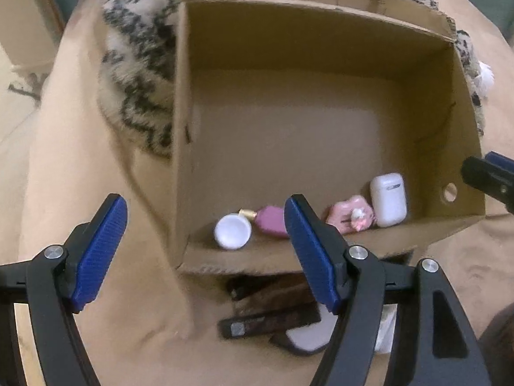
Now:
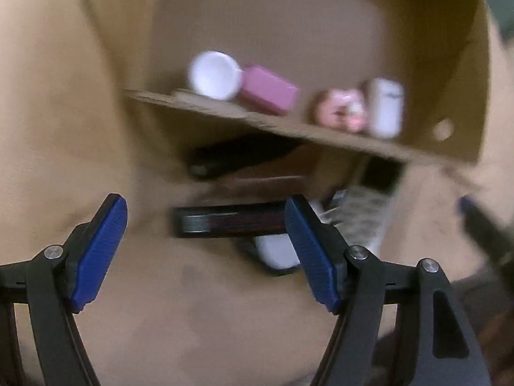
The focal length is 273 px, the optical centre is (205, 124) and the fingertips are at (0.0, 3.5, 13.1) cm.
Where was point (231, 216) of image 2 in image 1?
[265, 320]
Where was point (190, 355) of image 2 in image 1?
out of view
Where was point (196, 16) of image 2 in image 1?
[215, 178]
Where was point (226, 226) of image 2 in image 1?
[263, 327]
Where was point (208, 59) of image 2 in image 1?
[226, 221]
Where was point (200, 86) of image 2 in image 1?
[223, 242]
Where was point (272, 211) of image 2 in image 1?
[294, 312]
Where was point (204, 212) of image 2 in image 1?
[243, 319]
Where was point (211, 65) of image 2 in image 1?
[230, 224]
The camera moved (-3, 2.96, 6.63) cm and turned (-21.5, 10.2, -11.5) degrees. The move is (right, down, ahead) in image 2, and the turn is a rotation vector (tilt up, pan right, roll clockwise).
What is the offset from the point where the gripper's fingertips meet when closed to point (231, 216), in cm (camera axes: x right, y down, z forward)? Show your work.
Same point in image 1: (265, 320)
Lens distortion: large, but it has little effect on this depth
Corrected for the turn = (265, 320) rotated by (21.5, -10.2, 11.5) degrees = (186, 194)
Parallax in x = 186 − 231 = -45 px
Pixels from centre = 186 − 205 = -19 px
Depth = (focal length × move right − pixels from centre × move ahead) ÷ parallax = (273 × (-3) − (-19) × 6.63) ÷ (-45) = (-819 − (-125.97)) ÷ (-45) = -693.03 ÷ (-45) = 15.4 cm
Right of the camera ≈ 1.5 cm
Down from the camera ≈ 5.4 cm
Offset = (right, down, depth) − fingertips = (1.5, 5.4, 15.4) − (0.0, 3.5, 13.1) = (1.5, 1.9, 2.3) cm
Is that point where the fingertips would close? no
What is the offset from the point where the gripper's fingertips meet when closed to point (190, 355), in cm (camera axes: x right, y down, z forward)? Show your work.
Same point in image 1: out of view, so can't triangulate
Estimated depth ≈ 14.6 cm
Right of the camera ≈ -1.1 cm
Down from the camera ≈ 16.9 cm
Offset = (right, down, depth) − fingertips = (-1.1, 16.9, 14.6) − (0.0, 3.5, 13.1) = (-1.1, 13.4, 1.5) cm
Is that point where the fingertips would close? no
